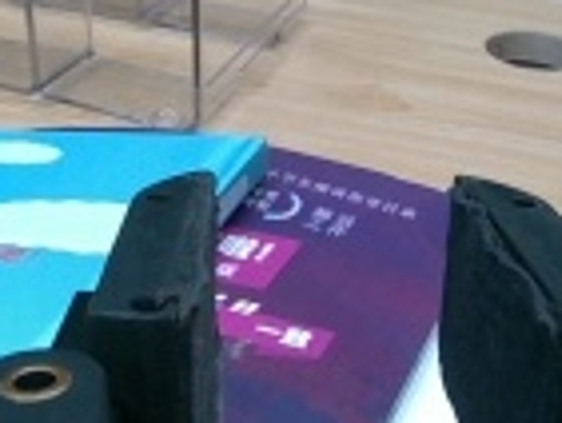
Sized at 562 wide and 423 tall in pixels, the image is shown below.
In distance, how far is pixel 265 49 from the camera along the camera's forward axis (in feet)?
1.46

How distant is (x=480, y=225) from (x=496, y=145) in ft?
0.94

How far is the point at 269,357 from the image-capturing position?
19.4 cm

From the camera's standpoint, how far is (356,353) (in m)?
0.20

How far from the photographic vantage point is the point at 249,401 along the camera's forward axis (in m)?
0.18

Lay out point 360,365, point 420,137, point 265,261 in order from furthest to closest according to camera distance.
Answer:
point 420,137 → point 265,261 → point 360,365

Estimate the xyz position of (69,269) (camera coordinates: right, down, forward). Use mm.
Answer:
(-49, 14, 201)

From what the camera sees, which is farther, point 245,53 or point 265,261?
point 245,53

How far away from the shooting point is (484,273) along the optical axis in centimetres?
9.1

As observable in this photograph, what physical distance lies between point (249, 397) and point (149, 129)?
208mm

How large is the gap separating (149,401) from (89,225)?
5.78 inches

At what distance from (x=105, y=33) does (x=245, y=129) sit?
12.3cm

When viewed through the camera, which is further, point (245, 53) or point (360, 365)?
point (245, 53)

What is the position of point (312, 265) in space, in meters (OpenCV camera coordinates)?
(0.008, 0.014, 0.223)

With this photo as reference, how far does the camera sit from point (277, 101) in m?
0.40

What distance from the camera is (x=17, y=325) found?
184 mm

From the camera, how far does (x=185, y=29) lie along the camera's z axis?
461 millimetres

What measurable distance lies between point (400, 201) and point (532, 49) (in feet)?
0.79

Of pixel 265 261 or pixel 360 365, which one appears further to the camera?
pixel 265 261

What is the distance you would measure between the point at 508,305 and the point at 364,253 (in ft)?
0.47

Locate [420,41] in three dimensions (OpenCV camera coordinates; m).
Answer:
(0.073, -0.089, 0.461)

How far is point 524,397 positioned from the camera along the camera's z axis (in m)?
0.08

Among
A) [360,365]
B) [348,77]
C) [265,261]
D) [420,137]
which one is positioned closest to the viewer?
[360,365]
